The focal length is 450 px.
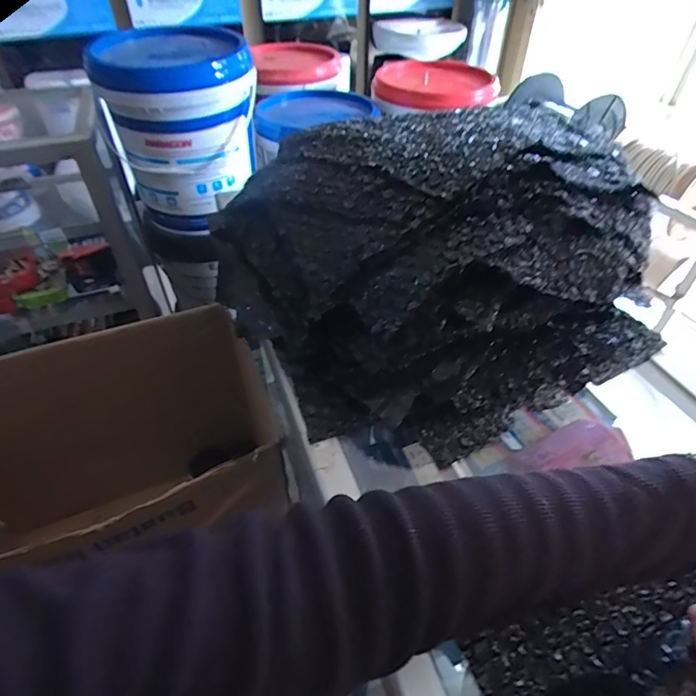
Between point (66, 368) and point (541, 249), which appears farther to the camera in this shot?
point (66, 368)

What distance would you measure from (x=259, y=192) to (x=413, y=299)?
252 mm

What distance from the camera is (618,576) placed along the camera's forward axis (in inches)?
9.34

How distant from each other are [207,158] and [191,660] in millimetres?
934

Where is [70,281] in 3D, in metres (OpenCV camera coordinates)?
(-0.778, -0.186, 1.276)

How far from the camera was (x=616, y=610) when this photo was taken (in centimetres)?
30.4

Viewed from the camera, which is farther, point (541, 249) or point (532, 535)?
point (541, 249)

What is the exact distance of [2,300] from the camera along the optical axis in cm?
119.6

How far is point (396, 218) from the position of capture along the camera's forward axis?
0.379m

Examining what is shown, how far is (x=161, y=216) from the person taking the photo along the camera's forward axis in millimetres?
1036

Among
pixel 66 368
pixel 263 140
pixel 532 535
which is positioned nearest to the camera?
pixel 532 535

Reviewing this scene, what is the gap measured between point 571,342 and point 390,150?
26.7 cm

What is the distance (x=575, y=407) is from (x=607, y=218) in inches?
10.28

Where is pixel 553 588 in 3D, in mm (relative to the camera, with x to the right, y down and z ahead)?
(104, 122, 230)

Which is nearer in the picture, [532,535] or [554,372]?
[532,535]

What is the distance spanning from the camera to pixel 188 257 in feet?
3.463

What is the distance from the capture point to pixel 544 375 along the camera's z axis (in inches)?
17.63

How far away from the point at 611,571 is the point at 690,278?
4.157 ft

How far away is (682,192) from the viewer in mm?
1215

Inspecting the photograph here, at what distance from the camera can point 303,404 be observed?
0.422 m

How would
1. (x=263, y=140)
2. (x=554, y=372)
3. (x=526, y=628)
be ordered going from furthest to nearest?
(x=263, y=140)
(x=554, y=372)
(x=526, y=628)

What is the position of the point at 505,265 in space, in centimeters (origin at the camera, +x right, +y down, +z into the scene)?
(12.6, -6.6, 36.6)

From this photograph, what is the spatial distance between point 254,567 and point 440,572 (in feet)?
0.287
